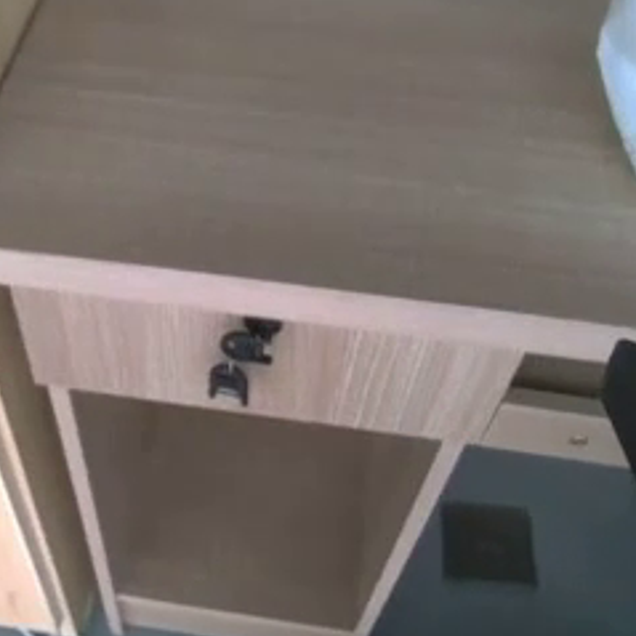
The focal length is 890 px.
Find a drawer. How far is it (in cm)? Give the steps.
Pixel: (363, 381)
Opposite edges: (24, 335), (499, 398)
Apparent size = √((499 - 24)² + (398 - 335)²) = 479 px
Actual size ≈ 28.8 cm
Distance = focal length · actual size / apparent size = 890 · 28.8 / 479 = 53.5 cm
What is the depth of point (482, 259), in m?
0.455
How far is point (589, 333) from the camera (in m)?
0.438
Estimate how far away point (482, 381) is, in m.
0.511
